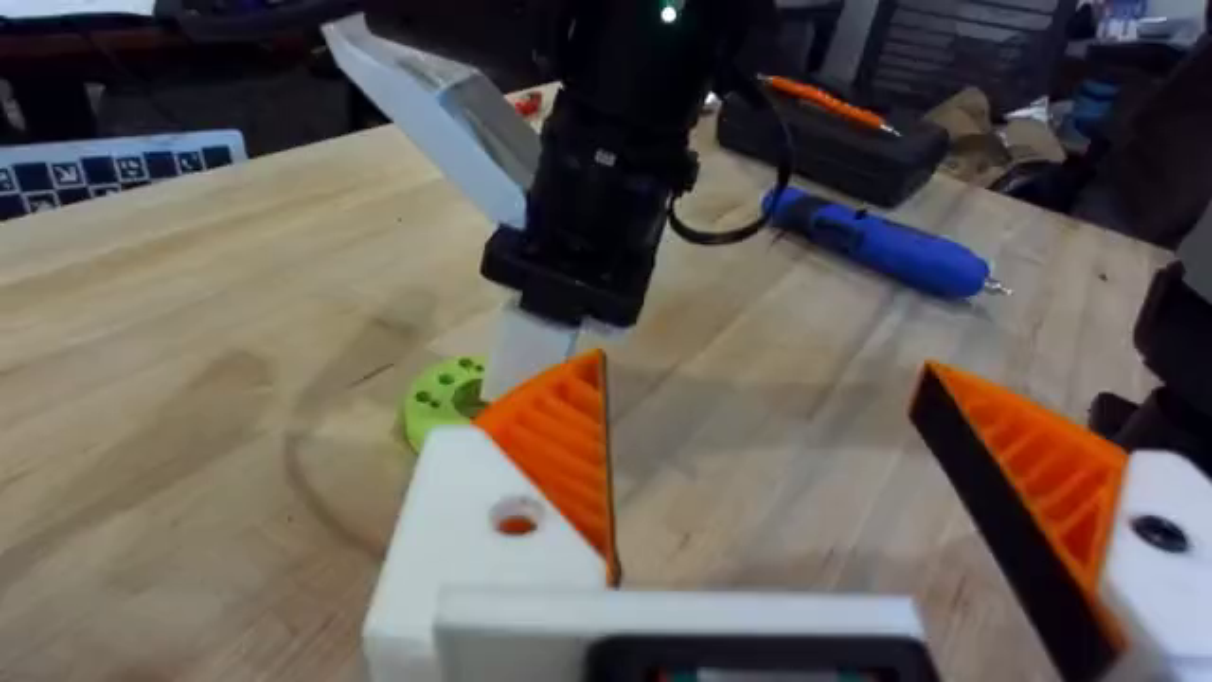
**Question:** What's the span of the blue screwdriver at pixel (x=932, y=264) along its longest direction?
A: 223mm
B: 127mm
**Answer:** A: 223mm

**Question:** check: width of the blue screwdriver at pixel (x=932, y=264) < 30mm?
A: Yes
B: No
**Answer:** B: No

